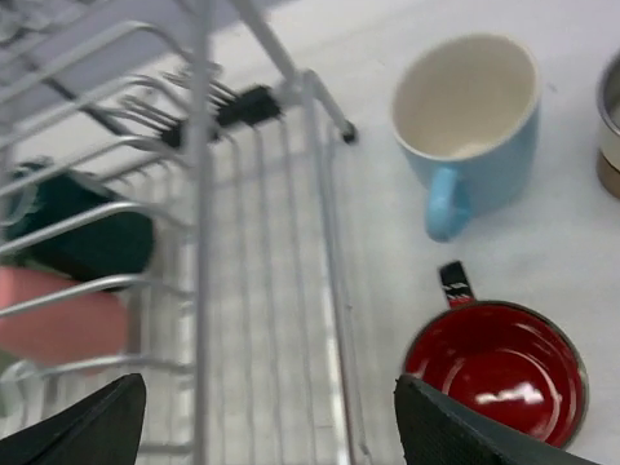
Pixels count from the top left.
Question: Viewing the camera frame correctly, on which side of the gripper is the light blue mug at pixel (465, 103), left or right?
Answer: right

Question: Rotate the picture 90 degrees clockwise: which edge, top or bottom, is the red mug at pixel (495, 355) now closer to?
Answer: bottom

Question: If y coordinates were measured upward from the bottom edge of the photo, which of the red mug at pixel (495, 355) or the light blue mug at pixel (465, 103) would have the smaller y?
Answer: the red mug

